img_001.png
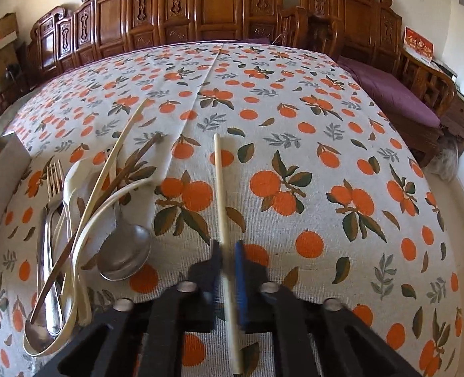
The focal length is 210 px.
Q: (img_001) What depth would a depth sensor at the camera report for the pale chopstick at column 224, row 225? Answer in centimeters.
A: approximately 13.5 cm
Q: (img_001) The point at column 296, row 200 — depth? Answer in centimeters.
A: approximately 15.3 cm
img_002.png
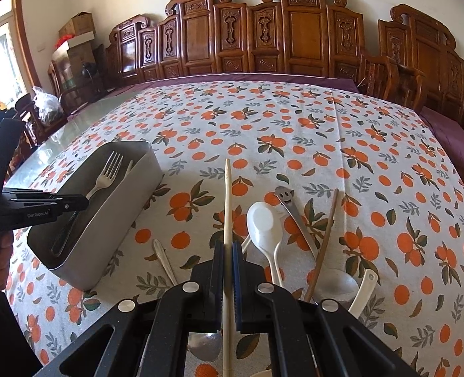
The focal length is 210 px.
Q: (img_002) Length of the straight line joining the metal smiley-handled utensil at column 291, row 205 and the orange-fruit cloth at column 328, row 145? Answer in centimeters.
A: approximately 14.8 cm
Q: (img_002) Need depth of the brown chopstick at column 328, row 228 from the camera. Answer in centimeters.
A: approximately 19.5 cm
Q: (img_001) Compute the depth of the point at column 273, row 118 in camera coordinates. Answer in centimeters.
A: approximately 22.2 cm
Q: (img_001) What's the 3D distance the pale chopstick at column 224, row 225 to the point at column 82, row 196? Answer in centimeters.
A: approximately 13.6 cm
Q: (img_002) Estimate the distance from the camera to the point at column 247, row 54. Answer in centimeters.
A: approximately 107.6 cm
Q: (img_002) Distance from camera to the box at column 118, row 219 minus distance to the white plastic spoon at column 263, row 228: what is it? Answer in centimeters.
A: approximately 2.8 cm
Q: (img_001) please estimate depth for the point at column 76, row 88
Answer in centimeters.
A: approximately 34.7 cm
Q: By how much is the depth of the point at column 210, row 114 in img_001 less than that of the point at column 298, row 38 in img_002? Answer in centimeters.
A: 68.8 cm
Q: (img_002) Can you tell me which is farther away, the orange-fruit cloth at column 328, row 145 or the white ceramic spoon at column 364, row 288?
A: the orange-fruit cloth
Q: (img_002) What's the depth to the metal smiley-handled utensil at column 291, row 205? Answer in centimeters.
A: approximately 22.4 cm
